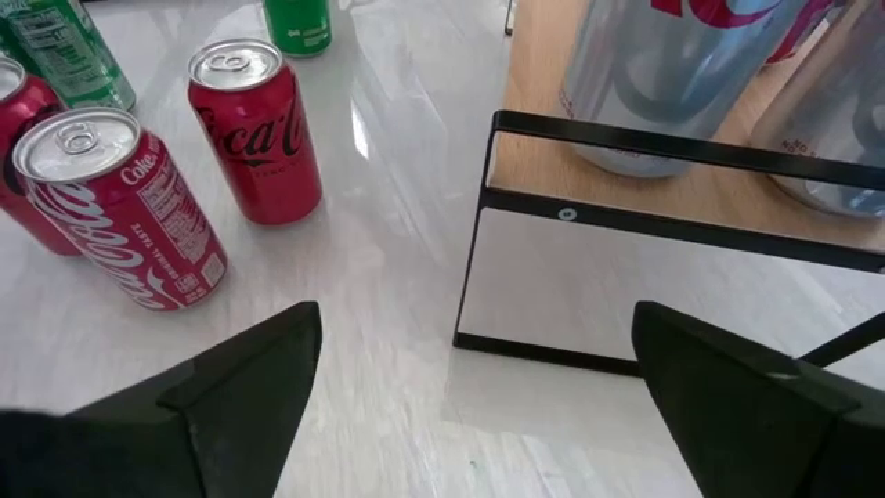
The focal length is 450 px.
1. Which way should the wrist camera pan, left or right, to push the green can at <299, 25> out of the image soonest?
A) left B) right
B) right
2. Which of the two gets the smaller horizontal pixel coordinate, the green can at <299, 25> or the red Coca-Cola can at <105, 186>?
A) the green can B) the red Coca-Cola can
B) the red Coca-Cola can
3. If the camera may only move in a straight line, which of the green can at <299, 25> or the red Coca-Cola can at <105, 186> is the longer trip to bump?
A) the red Coca-Cola can B) the green can
B) the green can
4. Which of the red Coca-Cola can at <105, 186> or the green can at <299, 25> could the wrist camera touch with a longer straight move?
A) the red Coca-Cola can B) the green can
B) the green can
5. Within the frame, could more equal-width items be lined up side by side to the left of the red Coca-Cola can at <105, 186> than to its right?
A) no B) yes
A) no
